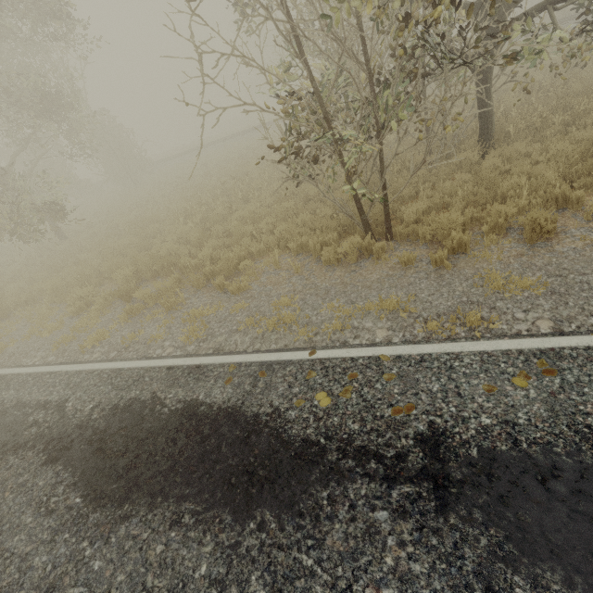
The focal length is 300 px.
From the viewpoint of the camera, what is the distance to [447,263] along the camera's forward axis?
5.08 metres

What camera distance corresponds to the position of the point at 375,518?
2.56 meters

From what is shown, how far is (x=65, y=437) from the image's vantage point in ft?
14.7

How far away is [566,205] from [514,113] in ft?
20.3

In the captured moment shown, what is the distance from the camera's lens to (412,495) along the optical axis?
2615 millimetres

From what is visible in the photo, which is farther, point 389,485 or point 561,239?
point 561,239

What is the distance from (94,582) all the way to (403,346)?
411 centimetres

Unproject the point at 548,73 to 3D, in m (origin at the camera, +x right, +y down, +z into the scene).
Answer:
(11.00, -9.74, 12.96)

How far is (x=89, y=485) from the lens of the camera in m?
3.67

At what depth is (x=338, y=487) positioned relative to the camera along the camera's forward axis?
2836mm

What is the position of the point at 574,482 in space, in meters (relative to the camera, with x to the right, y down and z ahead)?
(2.22, 1.48, 2.37)

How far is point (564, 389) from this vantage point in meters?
2.95

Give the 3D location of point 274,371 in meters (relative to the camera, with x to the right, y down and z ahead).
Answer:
(-0.32, 1.09, 4.33)

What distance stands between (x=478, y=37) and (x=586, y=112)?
6223 millimetres

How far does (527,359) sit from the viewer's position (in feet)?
10.9

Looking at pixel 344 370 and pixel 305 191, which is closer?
pixel 344 370

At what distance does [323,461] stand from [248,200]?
35.7 ft

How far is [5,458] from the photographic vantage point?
4.50 metres

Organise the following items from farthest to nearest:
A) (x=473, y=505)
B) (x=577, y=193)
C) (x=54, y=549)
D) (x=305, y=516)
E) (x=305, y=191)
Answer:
(x=305, y=191)
(x=577, y=193)
(x=54, y=549)
(x=305, y=516)
(x=473, y=505)

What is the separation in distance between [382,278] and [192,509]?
14.6ft

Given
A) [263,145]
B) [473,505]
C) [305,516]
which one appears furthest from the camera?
[263,145]

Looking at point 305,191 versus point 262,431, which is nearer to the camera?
point 262,431

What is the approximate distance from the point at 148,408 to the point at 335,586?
11.1 feet
